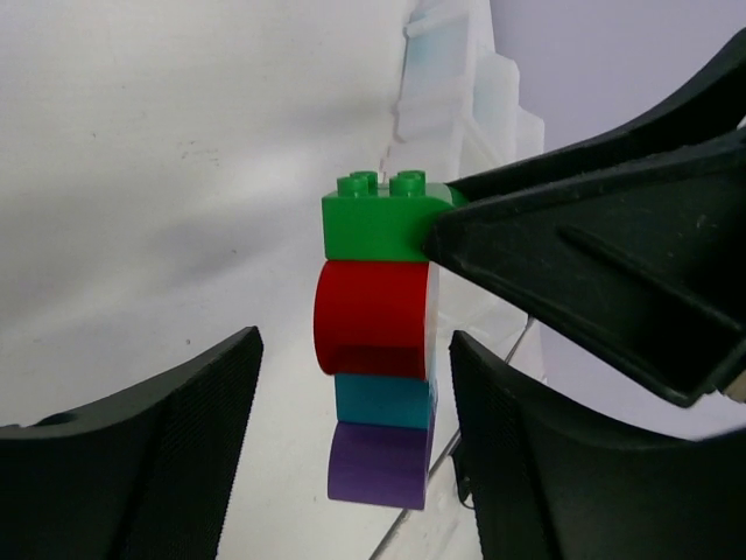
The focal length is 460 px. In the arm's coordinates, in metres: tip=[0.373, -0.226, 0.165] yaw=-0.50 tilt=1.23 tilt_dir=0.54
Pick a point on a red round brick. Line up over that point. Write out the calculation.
Red round brick: pixel (373, 317)
Where the gripper would land: (124, 325)
Error right in the picture ≈ -0.013 m, ignoring height (the point only appears right of the landing spot because of the viewpoint)
Error up in the picture ≈ 0.007 m
Picture right, in the arm's axes = (cos(yaw), sin(yaw)) = (cos(-0.50), sin(-0.50)) = (0.878, -0.479)
Picture up, in the arm's axes = (-sin(yaw), cos(yaw)) = (0.479, 0.878)
Move = error right * picture right + error up * picture up = -0.013 * (0.878, -0.479) + 0.007 * (0.479, 0.878) = (-0.008, 0.012) m
Goal = tip + move = (0.373, -0.226) + (-0.008, 0.012) = (0.365, -0.214) m
Distance to move = sqrt((-0.008)^2 + 0.012^2) = 0.014 m
Lined up already (within 0.02 m)? 0.014 < 0.02, so yes
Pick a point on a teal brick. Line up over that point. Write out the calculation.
Teal brick: pixel (385, 400)
Where the gripper would land: (124, 325)
Error right in the picture ≈ 0.005 m
Error up in the picture ≈ -0.020 m
Picture right, in the arm's axes = (cos(yaw), sin(yaw)) = (cos(-0.50), sin(-0.50)) = (0.878, -0.479)
Picture up, in the arm's axes = (-sin(yaw), cos(yaw)) = (0.479, 0.878)
Move = error right * picture right + error up * picture up = 0.005 * (0.878, -0.479) + (-0.020) * (0.479, 0.878) = (-0.005, -0.020) m
Goal = tip + move = (0.373, -0.226) + (-0.005, -0.020) = (0.368, -0.246) m
Distance to move = sqrt((-0.005)^2 + (-0.020)^2) = 0.021 m
Lined up already (within 0.02 m)? 0.021 >= 0.02, so no
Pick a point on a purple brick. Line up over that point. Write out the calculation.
Purple brick: pixel (379, 464)
Where the gripper would land: (124, 325)
Error right in the picture ≈ 0.002 m
Error up in the picture ≈ -0.040 m
Picture right, in the arm's axes = (cos(yaw), sin(yaw)) = (cos(-0.50), sin(-0.50)) = (0.878, -0.479)
Picture up, in the arm's axes = (-sin(yaw), cos(yaw)) = (0.479, 0.878)
Move = error right * picture right + error up * picture up = 0.002 * (0.878, -0.479) + (-0.040) * (0.479, 0.878) = (-0.017, -0.036) m
Goal = tip + move = (0.373, -0.226) + (-0.017, -0.036) = (0.356, -0.262) m
Distance to move = sqrt((-0.017)^2 + (-0.036)^2) = 0.040 m
Lined up already (within 0.02 m)? 0.040 >= 0.02, so no
